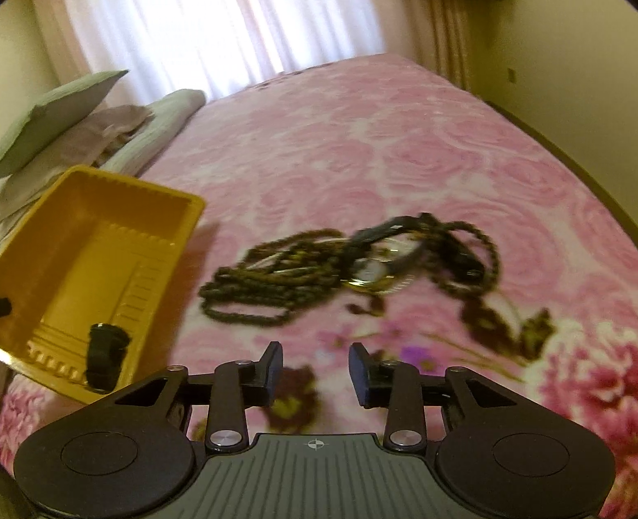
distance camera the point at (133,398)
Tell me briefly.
7 cm.
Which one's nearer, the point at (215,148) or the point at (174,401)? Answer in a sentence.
The point at (174,401) is nearer.
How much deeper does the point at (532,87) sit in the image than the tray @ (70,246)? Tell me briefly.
Estimated 91 cm.
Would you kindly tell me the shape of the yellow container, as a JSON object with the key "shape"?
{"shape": "rectangular"}
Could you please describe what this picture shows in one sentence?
A black two-jawed gripper is held over a bed with a pink floral cover, on which lie a pile of dark beaded strands and other jewelry-like items beside a yellow plastic tray, with pillows and a curtained window behind.
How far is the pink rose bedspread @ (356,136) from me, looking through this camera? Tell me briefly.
Estimated at 47 cm.
